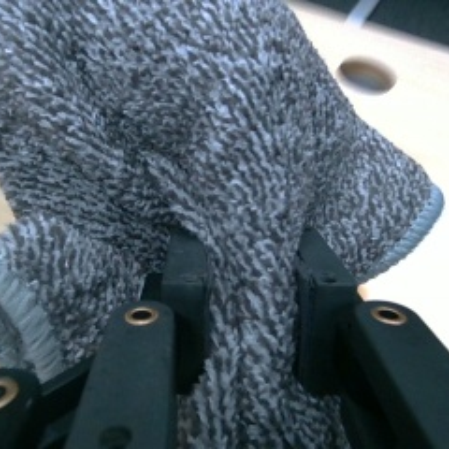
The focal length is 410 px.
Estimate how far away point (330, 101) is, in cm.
10.0
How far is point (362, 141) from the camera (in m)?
0.122
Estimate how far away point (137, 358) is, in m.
0.061
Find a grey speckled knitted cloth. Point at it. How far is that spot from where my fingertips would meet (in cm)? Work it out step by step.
Where the fingertips would meet: at (237, 248), depth ≈ 11.2 cm
Grey speckled knitted cloth: at (165, 118), depth ≈ 8.6 cm
Ahead = object depth - fingertip depth = 8.6 - 11.2 = -2.6 cm
Right of the fingertips ≈ -1.7 cm
Down from the fingertips ≈ -2.9 cm
Distance = sqrt(ahead^2 + right^2 + down^2) = sqrt((-2.6)^2 + (-1.7)^2 + (-2.9)^2) = 4.2 cm
